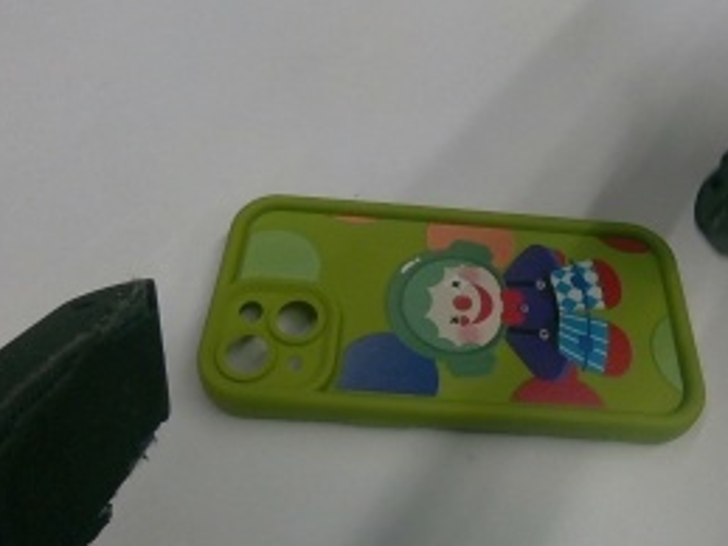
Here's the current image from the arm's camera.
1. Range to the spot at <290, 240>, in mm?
approx. 206 millimetres
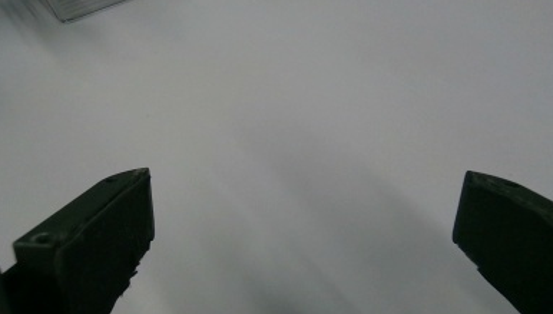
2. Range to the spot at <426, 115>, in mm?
approx. 203 millimetres
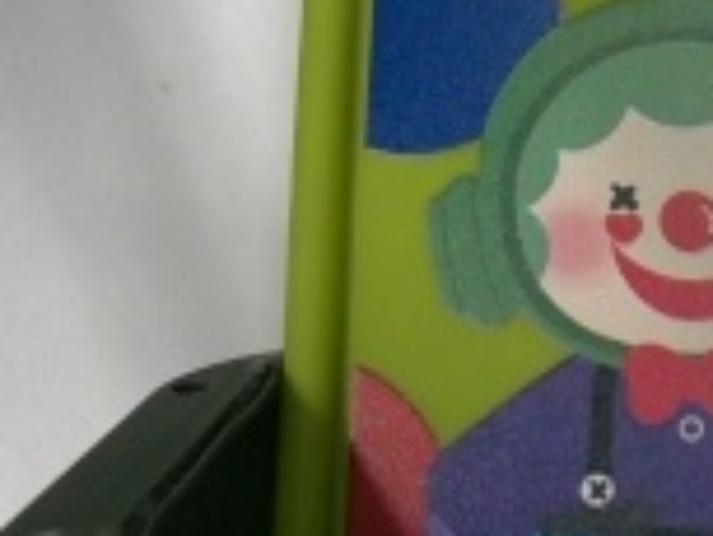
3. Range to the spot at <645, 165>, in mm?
approx. 82 millimetres
